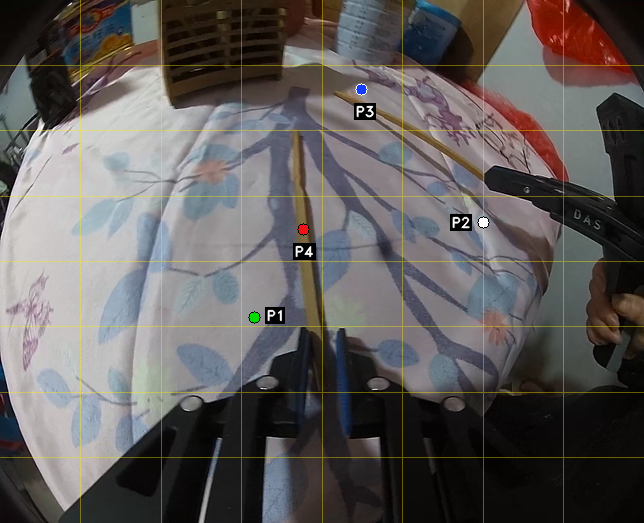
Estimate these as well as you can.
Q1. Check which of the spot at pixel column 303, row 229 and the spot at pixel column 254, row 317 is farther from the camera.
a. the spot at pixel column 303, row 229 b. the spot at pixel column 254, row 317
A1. a

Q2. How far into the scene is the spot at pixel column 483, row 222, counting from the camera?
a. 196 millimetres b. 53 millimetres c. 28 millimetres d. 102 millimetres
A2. a

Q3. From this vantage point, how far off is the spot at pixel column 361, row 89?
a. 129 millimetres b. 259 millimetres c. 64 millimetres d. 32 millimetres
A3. b

